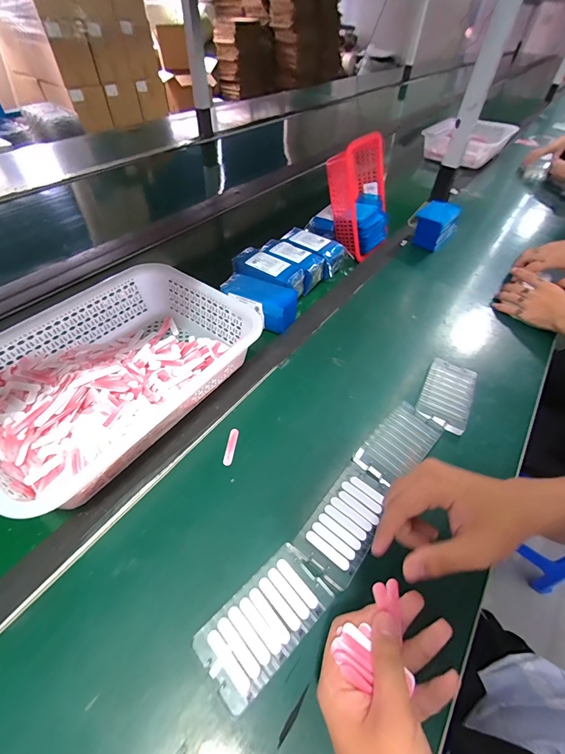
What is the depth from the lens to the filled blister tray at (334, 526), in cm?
36.7
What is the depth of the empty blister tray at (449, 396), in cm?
49.6
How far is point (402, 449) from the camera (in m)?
0.43
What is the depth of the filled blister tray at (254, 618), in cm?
30.7
